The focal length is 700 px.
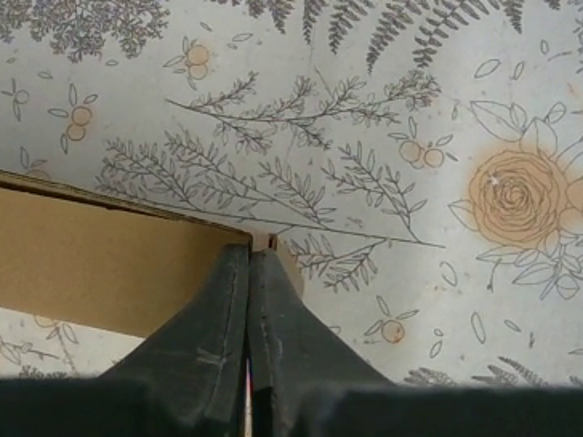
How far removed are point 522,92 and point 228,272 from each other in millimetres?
219

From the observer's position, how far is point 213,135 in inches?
12.21

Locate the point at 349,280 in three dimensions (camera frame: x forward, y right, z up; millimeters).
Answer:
(299, 24, -26)

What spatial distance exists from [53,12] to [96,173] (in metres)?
0.083

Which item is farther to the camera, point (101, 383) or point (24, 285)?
point (24, 285)

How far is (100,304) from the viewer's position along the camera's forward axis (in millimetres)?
171

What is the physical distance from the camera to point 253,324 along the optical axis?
103mm

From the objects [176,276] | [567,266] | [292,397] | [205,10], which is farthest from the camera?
[205,10]

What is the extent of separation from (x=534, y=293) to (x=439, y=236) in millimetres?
45

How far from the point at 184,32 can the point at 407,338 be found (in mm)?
169

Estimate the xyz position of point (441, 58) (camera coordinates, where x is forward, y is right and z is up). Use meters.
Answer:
(0.306, 0.066, 0.071)

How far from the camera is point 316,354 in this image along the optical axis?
8.9cm

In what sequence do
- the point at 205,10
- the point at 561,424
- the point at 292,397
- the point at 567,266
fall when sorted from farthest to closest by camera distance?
the point at 205,10 → the point at 567,266 → the point at 292,397 → the point at 561,424

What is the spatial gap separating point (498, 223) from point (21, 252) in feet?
0.655

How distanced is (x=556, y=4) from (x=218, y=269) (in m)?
0.242

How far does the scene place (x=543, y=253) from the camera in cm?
29.5

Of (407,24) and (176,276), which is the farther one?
(407,24)

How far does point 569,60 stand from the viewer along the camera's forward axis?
11.90 inches

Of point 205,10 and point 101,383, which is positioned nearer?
point 101,383

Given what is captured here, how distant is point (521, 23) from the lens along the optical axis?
1.002 ft

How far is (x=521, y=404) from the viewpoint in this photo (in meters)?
0.034

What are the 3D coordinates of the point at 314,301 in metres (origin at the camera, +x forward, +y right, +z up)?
(0.300, 0.009, -0.035)

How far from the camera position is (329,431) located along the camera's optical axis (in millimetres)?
34
